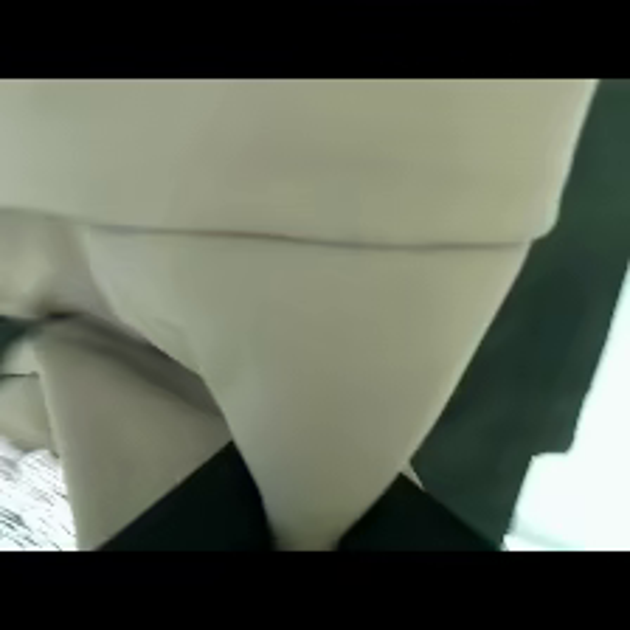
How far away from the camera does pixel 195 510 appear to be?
11.3cm

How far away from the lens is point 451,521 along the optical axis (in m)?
0.11

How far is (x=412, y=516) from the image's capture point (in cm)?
11.2
